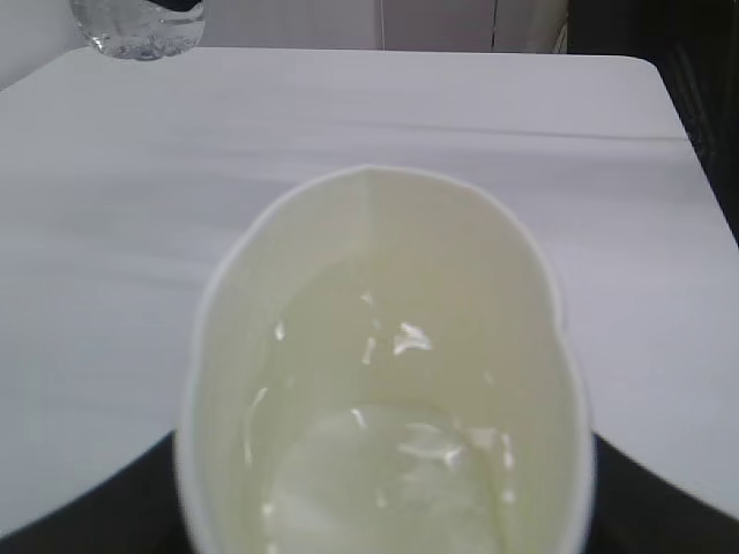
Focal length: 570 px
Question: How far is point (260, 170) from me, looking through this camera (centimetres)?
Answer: 37.6 centimeters

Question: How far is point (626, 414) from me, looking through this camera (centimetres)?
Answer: 21.8 centimeters

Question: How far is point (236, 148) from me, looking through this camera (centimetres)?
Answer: 40.3 centimeters

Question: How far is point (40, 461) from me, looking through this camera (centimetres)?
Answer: 21.6 centimeters

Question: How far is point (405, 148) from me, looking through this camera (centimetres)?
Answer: 39.0 centimeters

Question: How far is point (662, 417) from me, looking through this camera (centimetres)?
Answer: 21.7 centimeters

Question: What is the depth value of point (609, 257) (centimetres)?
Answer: 28.9 centimeters

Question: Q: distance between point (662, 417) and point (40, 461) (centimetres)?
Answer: 23.5 centimeters

